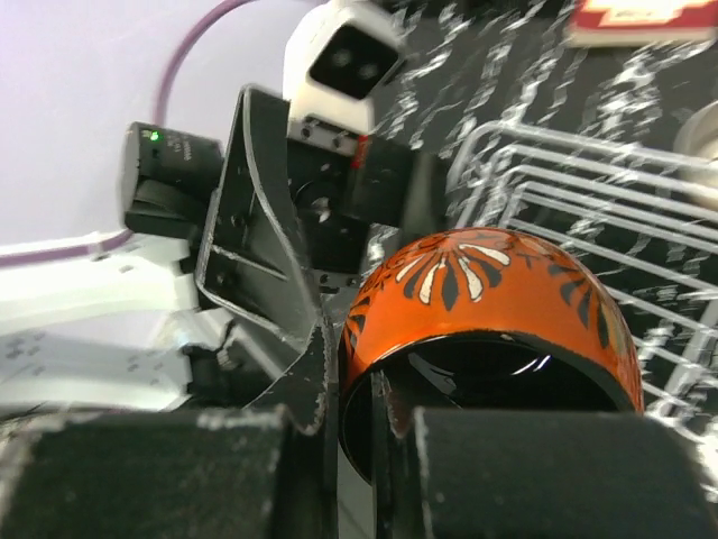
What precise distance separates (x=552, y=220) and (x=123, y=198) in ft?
1.257

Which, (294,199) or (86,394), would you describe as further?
(86,394)

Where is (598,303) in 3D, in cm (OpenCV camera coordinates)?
(5.8, 0.7, 10.8)

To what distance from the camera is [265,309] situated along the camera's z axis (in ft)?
0.653

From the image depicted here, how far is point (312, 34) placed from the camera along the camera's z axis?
0.766 feet

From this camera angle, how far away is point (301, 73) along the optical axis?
237 mm

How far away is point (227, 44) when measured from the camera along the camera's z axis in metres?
0.680

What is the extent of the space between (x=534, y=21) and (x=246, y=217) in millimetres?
484

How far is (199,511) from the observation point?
1.19 inches

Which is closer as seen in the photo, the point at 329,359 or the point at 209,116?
the point at 329,359

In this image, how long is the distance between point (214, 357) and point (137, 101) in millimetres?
395

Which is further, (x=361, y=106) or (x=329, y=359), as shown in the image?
(x=361, y=106)

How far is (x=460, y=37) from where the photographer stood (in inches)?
22.74

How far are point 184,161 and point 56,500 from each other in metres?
0.265

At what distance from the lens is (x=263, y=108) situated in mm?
197

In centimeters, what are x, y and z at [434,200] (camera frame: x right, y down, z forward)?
(4.3, -4.4, 26.5)

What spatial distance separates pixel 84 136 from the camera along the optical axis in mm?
618

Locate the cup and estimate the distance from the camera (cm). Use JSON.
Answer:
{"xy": [494, 298], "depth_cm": 10.1}
